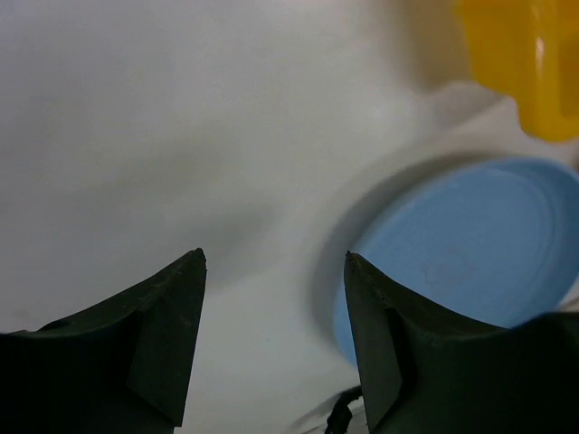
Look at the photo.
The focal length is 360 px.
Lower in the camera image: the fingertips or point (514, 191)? In the camera image, the fingertips appear lower than point (514, 191).
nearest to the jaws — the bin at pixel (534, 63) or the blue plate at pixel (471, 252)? The bin — that one's closer.
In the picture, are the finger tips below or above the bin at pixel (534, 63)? The finger tips appear below the bin at pixel (534, 63) in the picture.
